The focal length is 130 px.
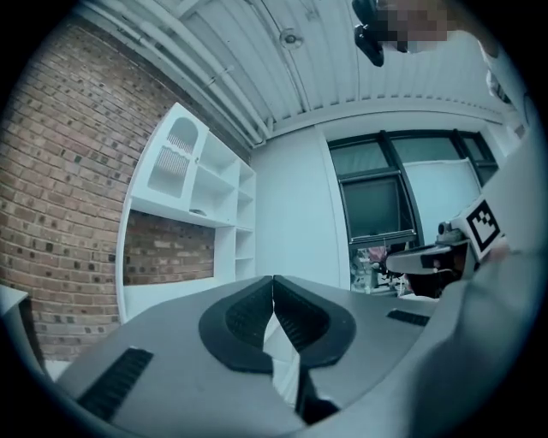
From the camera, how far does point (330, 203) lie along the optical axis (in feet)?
4.121

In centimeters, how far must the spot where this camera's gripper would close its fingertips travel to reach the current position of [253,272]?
110.4

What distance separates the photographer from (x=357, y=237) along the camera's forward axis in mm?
1323

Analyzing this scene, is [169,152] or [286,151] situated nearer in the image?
[169,152]

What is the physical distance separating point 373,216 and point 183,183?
1.876 meters

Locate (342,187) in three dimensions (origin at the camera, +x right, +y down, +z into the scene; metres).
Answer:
(0.892, -0.368, 1.539)

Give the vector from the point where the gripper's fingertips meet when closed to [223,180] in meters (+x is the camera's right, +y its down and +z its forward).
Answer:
(-0.383, -0.319, 0.787)

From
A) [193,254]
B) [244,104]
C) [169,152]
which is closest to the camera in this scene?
[169,152]

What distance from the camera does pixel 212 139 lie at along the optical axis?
0.845 m

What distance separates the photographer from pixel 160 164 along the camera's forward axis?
0.550 metres

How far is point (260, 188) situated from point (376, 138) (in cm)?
188.6

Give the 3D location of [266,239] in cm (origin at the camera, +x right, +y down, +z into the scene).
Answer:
(-8.3, 26.2, 144.5)

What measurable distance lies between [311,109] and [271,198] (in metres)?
1.391

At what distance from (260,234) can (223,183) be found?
0.759 metres

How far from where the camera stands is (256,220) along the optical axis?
5.104 ft

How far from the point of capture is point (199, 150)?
0.681 m

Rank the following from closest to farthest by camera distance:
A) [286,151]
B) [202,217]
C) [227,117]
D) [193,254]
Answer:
[202,217]
[193,254]
[227,117]
[286,151]

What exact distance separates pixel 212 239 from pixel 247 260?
0.371m

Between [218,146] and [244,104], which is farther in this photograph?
[244,104]

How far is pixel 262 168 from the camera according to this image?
171.3 cm

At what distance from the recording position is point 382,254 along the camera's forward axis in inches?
46.74

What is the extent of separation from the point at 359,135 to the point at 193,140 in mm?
2089

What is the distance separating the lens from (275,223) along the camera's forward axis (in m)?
1.447

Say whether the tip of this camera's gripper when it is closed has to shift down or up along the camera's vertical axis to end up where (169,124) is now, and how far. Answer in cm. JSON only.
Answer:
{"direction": "up", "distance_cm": 54.6}

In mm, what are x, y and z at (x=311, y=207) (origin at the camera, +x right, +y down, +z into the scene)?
(392, -91, 1328)

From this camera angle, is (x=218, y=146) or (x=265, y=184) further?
(x=265, y=184)

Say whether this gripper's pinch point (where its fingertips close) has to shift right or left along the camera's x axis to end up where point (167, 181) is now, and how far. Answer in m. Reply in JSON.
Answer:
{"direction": "left", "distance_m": 0.639}
